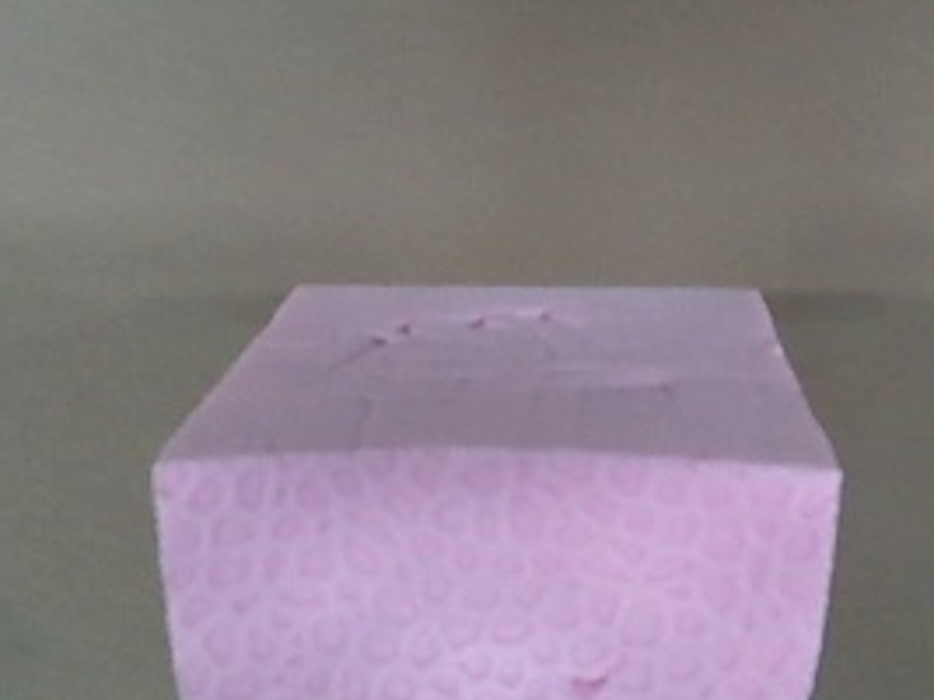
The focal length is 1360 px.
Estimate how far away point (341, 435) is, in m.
0.124
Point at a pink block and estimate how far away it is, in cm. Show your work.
Position in the image: (494, 544)
Edge pixels: (176, 670), (813, 670)
Span in pixels = 813 - 176 = 637 px
Actual span ≈ 5.9 cm
Depth = focal length * actual span / span in pixels = 1360 * 5.9 / 637 = 12.6 cm
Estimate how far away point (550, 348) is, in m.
0.153
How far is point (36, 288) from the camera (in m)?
0.213
